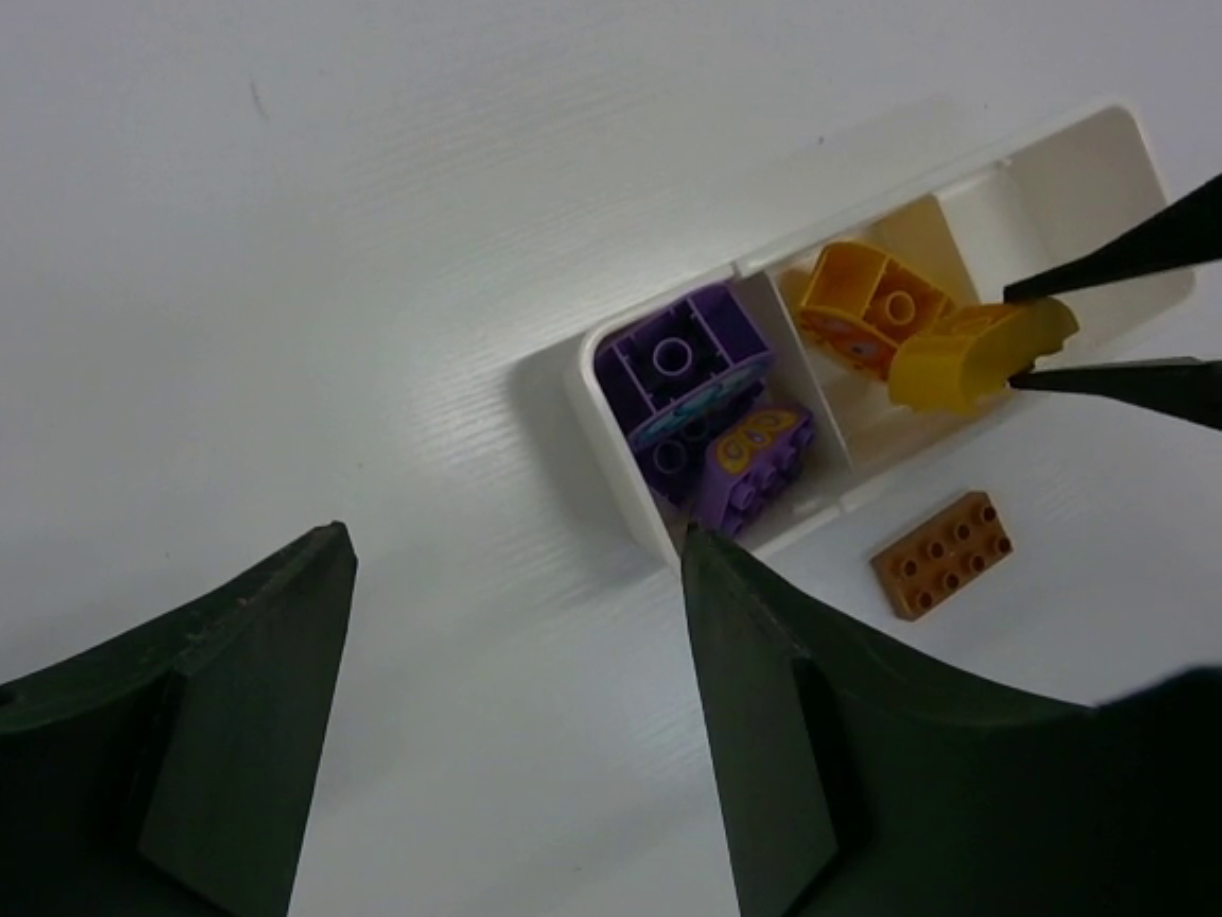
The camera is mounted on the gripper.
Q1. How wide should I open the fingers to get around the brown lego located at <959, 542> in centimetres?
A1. 3.2 cm.

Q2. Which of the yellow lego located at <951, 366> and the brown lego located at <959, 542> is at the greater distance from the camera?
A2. The brown lego.

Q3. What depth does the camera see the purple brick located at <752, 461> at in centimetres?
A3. 30.2 cm.

